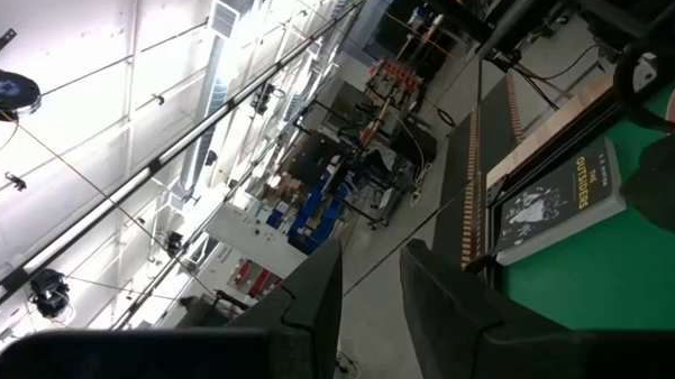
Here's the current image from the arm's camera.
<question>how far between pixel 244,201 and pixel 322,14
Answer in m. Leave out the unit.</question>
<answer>2.90</answer>
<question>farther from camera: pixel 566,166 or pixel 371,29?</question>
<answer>pixel 371,29</answer>
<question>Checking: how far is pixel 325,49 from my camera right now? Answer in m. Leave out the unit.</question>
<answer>5.17</answer>
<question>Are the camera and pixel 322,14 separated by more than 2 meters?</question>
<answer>yes</answer>
